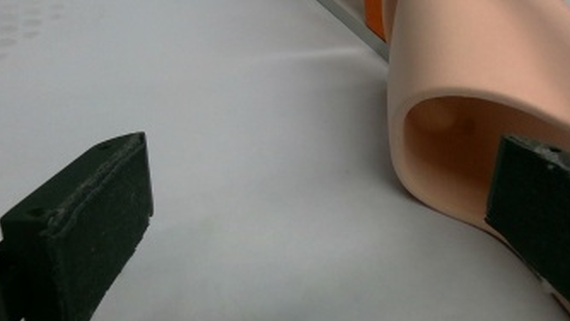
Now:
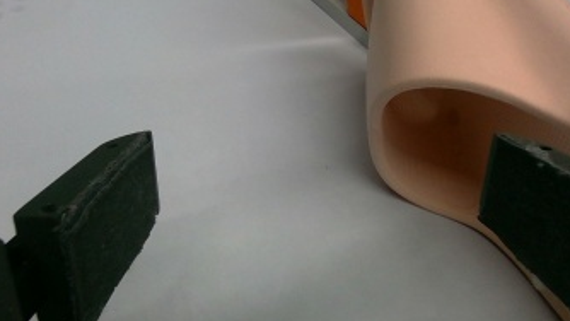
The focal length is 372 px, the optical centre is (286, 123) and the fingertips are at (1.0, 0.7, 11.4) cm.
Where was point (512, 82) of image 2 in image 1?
[529, 92]
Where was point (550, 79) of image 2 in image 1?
[565, 89]
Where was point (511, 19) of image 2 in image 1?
[527, 34]
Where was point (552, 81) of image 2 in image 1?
[567, 91]
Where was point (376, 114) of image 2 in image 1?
[398, 120]
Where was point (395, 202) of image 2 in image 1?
[414, 206]
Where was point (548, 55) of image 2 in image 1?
[563, 68]
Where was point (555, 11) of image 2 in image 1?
[569, 25]
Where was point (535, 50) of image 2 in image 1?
[550, 63]
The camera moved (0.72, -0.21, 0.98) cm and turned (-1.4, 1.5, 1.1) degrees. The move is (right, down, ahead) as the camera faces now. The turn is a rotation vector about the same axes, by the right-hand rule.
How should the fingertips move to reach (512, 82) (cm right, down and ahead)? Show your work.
In image 1: (529, 92)
Lens distortion: small
Without the rotation = (529, 92) rotated by (1.4, -1.5, -1.1) degrees = (515, 79)
Shift in x = 515 − 512 = 3 px, too small to triangulate
Estimated depth ≈ 13.3 cm
Right of the camera = (x − centre x) × depth / focal length = (512 − 286) × 13.3 / 372 = 8.1 cm
Down from the camera = (y − centre y) × depth / focal length = (82 − 123) × 13.3 / 372 = -1.5 cm
From the fingertips = (right, down, depth) − fingertips = (8.1, -1.5, 13.3) − (1.0, 0.7, 11.4) = (7.1, -2.2, 1.9) cm
Between the fingers? no
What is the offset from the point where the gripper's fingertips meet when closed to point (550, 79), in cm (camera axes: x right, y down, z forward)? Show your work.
In image 1: (565, 89)
Lens distortion: small
Without the rotation = (565, 89) rotated by (1.4, -1.5, -1.1) degrees = (550, 75)
Shift in y = 75 − 79 = -4 px, too small to triangulate
Estimated depth ≈ 13.5 cm
Right of the camera = (x − centre x) × depth / focal length = (550 − 286) × 13.5 / 372 = 9.6 cm
Down from the camera = (y − centre y) × depth / focal length = (79 − 123) × 13.5 / 372 = -1.6 cm
From the fingertips = (right, down, depth) − fingertips = (9.6, -1.6, 13.5) − (1.0, 0.7, 11.4) = (8.6, -2.3, 2.1) cm
Between the fingers? no
